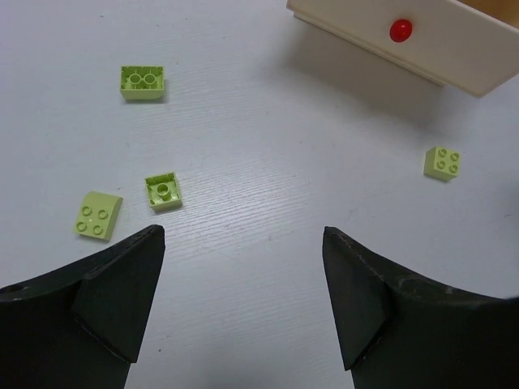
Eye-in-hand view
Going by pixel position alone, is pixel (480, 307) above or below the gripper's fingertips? In the image, pixel (480, 307) is below the gripper's fingertips.
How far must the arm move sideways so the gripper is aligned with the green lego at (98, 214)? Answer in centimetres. About 14.9 centimetres left, I think.
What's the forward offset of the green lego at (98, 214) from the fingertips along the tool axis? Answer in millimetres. Approximately 103 millimetres.
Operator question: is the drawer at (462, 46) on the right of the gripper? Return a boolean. True
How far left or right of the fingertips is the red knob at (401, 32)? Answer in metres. It comes to 0.138 metres right.
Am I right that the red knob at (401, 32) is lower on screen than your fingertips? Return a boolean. False.
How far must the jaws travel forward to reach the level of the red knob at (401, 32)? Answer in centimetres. It's 21.9 centimetres.
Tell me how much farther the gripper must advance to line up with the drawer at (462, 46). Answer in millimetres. Still 207 millimetres.
